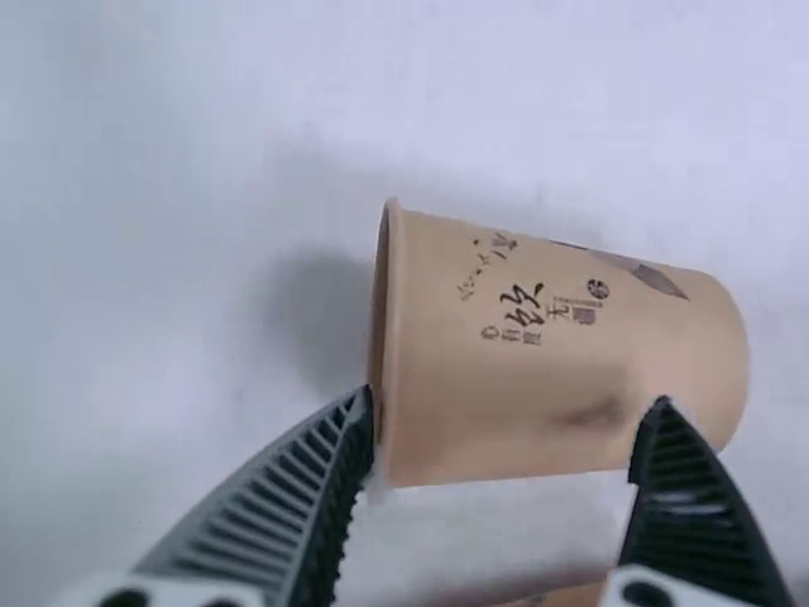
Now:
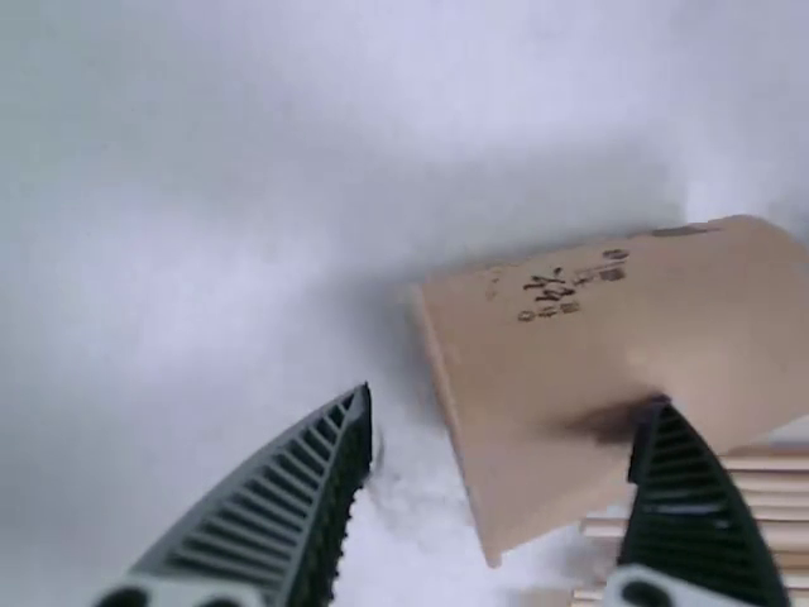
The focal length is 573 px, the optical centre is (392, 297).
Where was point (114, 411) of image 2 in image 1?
out of view
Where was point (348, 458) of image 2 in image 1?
on the gripper
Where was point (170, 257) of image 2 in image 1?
out of view
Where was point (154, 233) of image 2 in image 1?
out of view
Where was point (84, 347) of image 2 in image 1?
out of view
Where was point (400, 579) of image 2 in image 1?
out of view
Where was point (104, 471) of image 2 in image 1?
out of view
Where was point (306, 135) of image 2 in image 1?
hidden
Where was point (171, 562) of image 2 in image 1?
on the gripper
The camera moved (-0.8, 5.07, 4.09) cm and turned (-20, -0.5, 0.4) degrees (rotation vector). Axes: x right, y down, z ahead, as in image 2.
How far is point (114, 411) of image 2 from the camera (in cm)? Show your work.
Same point in image 1: out of view, so can't triangulate
Depth ≈ 17.6 cm
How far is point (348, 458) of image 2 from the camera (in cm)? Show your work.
Same point in image 1: it moves with the camera, so can't triangulate
Depth ≈ 11.3 cm
